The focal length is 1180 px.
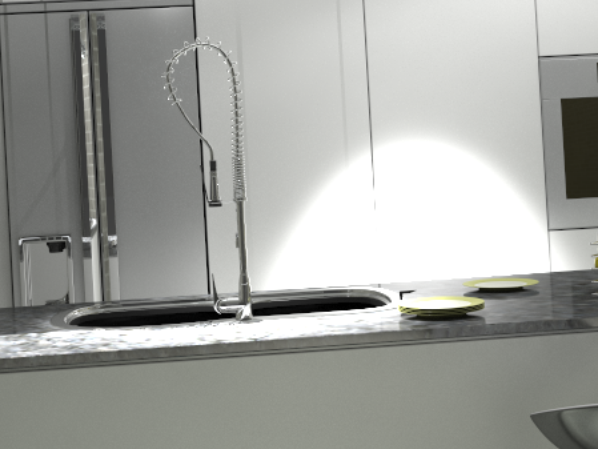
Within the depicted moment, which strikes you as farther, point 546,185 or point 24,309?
point 546,185

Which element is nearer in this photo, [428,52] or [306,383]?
[306,383]

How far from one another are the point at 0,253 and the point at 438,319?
221 centimetres

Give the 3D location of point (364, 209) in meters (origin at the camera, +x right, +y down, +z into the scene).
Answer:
(0.26, -0.06, 4.71)

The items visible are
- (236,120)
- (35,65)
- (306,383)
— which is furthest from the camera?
(35,65)

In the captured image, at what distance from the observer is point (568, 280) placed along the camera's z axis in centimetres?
355

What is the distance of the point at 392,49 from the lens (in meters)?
4.68

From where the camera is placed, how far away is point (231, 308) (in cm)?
308

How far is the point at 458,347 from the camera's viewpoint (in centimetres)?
283

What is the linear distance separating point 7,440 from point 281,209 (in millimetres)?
2106

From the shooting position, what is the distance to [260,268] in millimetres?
4678

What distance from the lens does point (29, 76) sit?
4.49 metres

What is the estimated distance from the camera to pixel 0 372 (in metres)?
2.72

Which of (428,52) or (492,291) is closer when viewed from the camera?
(492,291)

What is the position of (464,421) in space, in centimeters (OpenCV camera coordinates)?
(39, 46, 284)

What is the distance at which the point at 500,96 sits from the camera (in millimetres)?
4740

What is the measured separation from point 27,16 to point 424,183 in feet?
5.54

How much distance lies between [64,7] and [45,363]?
7.00ft

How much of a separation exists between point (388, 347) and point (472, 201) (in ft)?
6.69

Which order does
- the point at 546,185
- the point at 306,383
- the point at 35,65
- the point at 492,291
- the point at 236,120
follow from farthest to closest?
the point at 546,185
the point at 35,65
the point at 492,291
the point at 236,120
the point at 306,383

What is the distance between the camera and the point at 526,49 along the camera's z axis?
4740 millimetres

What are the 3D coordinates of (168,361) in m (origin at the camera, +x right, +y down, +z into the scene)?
(-0.30, 0.31, 2.76)

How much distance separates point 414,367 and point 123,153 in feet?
6.77
